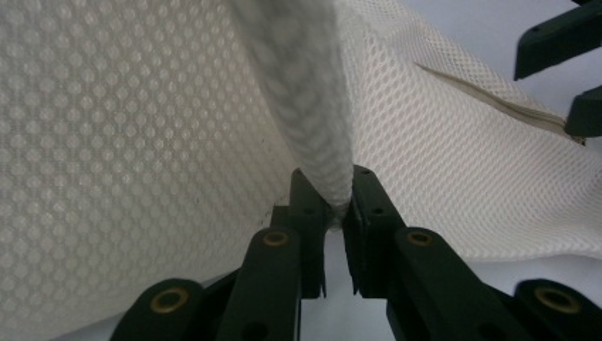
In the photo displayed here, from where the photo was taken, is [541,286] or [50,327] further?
[50,327]

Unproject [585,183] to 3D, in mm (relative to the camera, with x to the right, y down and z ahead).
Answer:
(170, 8, 183)

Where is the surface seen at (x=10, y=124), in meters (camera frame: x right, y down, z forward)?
(-0.078, -0.012, 0.082)

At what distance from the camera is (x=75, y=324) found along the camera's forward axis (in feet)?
0.318

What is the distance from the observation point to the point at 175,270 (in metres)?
0.112

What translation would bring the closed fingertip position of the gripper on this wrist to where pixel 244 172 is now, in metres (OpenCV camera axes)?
(-0.031, -0.007, 0.007)

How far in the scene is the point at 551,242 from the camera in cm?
16.2

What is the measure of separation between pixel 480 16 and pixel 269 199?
270 mm

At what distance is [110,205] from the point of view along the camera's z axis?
95 millimetres

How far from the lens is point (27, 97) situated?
82 millimetres

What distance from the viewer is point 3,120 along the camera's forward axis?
8.1 centimetres

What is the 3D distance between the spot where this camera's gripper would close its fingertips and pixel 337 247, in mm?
33

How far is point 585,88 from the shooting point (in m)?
0.245

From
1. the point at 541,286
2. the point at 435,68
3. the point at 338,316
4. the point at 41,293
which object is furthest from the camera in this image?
the point at 435,68

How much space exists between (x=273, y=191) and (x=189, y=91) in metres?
0.050

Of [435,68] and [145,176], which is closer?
[145,176]

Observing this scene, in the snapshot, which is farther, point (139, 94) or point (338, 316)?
point (338, 316)

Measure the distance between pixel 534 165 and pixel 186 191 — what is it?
0.640 feet

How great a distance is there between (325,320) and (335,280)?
1.9 centimetres

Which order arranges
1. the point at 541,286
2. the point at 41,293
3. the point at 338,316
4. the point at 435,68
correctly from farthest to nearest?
the point at 435,68, the point at 338,316, the point at 41,293, the point at 541,286

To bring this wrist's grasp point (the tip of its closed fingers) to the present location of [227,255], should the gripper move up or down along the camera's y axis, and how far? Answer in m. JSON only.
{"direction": "down", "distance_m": 0.026}

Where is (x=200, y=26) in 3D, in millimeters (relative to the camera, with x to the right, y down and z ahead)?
(-31, -45, 96)

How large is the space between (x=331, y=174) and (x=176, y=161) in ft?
0.184

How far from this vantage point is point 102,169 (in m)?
0.093

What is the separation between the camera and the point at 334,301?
0.133m

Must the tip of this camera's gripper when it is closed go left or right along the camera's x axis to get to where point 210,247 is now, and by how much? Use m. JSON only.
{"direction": "left", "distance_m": 0.044}

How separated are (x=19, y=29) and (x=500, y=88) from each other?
253 mm
